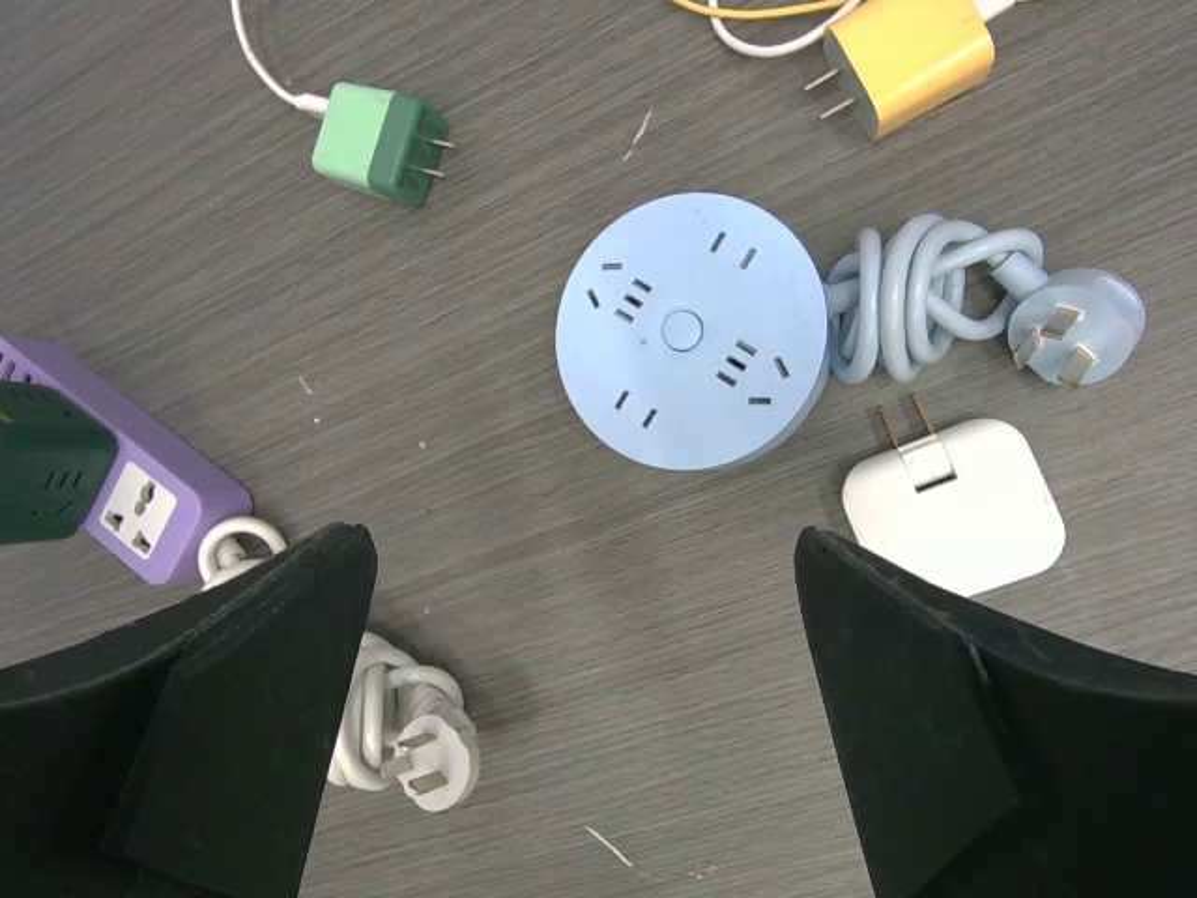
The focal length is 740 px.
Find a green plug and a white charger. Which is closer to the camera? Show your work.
Green plug: at (380, 141), depth ≈ 30.1 cm
White charger: at (954, 506), depth ≈ 25.3 cm
Comparison: 25.3 < 30.1
Closer: white charger
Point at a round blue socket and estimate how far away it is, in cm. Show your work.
Location: (692, 318)
Edges: (677, 195), (705, 468)
Apparent span = √((705 − 677)² + (468 − 195)²) = 274 px
Physical span ≈ 9.9 cm
Depth = focal length × physical span ÷ apparent span = 740 × 9.9 ÷ 274 = 26.7 cm
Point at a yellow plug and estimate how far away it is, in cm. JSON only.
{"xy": [904, 57], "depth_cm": 24.8}
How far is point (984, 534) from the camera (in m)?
0.25
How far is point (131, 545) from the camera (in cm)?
32.7
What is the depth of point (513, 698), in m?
0.31
